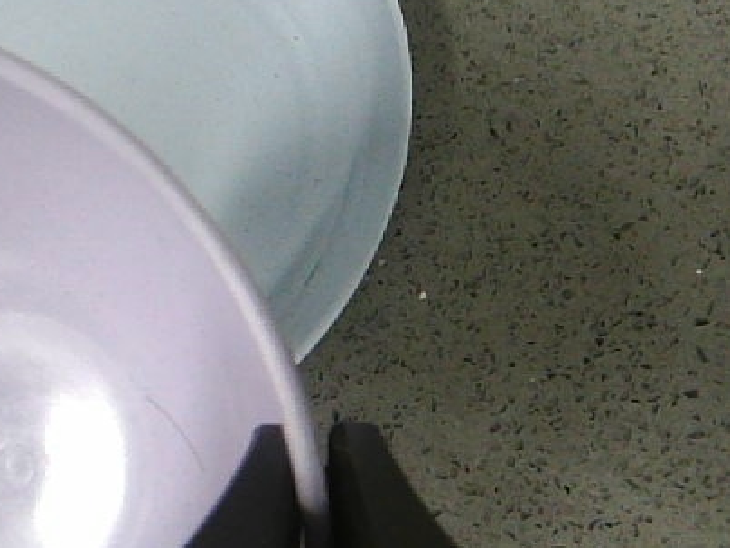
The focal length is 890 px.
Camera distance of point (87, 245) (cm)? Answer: About 14.2cm.
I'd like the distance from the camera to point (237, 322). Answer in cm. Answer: 12.3cm.
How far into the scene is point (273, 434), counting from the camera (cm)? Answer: 11.1cm, roughly.
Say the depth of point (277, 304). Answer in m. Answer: 0.257m or so.
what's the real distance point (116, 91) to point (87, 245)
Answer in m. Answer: About 0.156m, straight-line.
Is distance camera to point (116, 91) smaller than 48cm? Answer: yes
